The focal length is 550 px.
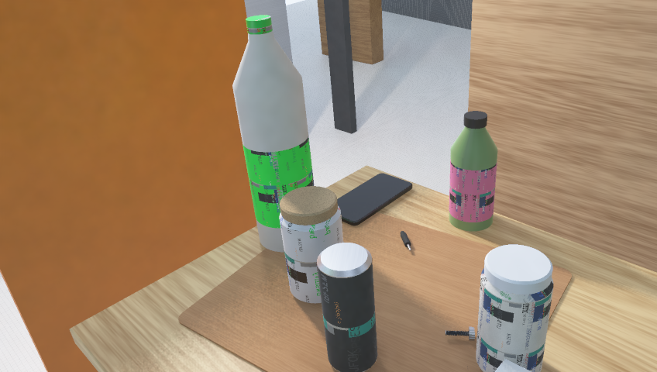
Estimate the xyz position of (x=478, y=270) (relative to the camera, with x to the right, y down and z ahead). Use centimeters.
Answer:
(19.0, 10.7, 70.0)

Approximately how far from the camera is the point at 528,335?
1.656ft

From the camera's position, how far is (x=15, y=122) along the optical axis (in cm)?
85.3

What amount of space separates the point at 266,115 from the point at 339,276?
0.250 m

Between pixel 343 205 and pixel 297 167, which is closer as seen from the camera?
pixel 297 167

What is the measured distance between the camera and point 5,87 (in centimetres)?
82.9

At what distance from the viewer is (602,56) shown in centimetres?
94.7

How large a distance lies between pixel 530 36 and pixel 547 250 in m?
0.477

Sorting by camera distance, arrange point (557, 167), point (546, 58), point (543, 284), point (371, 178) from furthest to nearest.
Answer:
1. point (557, 167)
2. point (546, 58)
3. point (371, 178)
4. point (543, 284)

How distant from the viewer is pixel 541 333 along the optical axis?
51.1 centimetres

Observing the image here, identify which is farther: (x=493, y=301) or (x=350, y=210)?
(x=350, y=210)

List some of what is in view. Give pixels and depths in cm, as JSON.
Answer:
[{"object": "jar", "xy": [308, 236], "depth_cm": 61.6}, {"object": "bolt", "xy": [462, 333], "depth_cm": 59.7}, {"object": "bottle", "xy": [472, 175], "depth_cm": 73.7}, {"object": "phone", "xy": [371, 198], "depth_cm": 86.3}]

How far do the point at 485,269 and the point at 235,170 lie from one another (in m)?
0.765

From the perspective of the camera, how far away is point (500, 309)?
500 mm

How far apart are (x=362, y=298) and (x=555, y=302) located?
258mm

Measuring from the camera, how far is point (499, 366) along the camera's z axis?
0.512 m

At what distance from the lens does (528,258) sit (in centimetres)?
50.7

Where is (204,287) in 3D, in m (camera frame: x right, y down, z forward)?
(-0.163, 0.132, 0.722)
